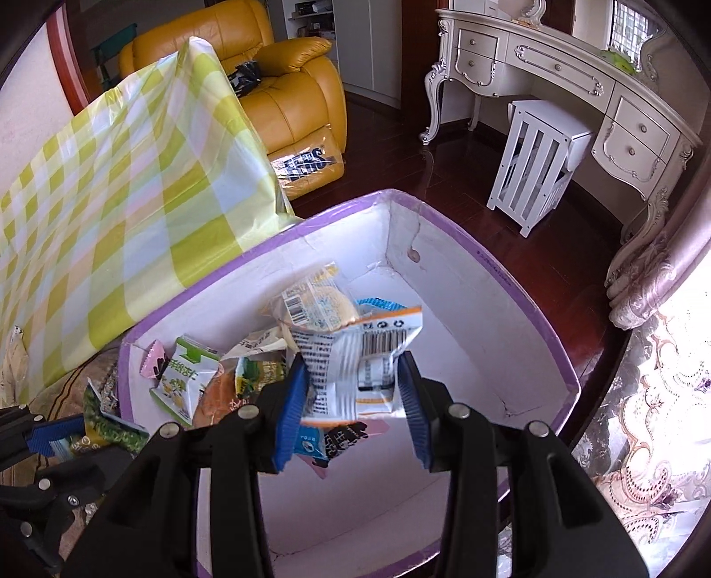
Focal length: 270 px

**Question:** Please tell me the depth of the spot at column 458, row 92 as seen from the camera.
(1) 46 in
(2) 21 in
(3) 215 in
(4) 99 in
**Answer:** (1)

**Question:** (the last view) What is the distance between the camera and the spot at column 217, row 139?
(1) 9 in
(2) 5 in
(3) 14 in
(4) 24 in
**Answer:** (1)

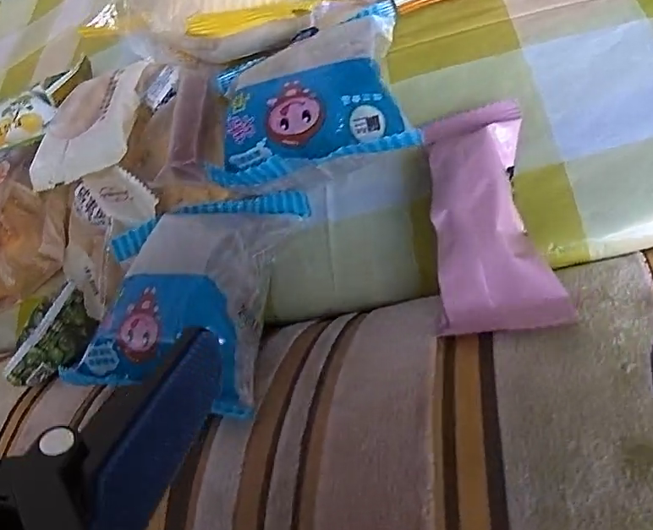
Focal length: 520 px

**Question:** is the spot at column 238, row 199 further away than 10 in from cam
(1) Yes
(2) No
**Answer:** (2)

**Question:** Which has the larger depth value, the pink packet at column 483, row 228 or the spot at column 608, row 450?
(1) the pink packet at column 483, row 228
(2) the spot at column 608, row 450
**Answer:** (1)

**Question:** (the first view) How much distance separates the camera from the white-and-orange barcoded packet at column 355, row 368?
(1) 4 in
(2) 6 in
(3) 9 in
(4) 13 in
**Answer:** (1)

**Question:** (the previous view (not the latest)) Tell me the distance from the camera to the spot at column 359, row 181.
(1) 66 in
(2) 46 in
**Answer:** (2)

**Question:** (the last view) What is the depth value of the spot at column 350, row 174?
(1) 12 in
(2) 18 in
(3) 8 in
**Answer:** (3)

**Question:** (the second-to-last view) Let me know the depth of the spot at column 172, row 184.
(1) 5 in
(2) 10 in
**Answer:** (2)

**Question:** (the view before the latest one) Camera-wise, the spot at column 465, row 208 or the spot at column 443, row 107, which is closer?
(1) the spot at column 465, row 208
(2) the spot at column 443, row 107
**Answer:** (1)

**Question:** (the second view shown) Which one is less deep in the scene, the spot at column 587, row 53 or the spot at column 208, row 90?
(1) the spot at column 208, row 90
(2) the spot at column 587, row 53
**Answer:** (2)

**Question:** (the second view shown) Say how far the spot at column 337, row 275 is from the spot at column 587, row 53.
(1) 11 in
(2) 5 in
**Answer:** (2)

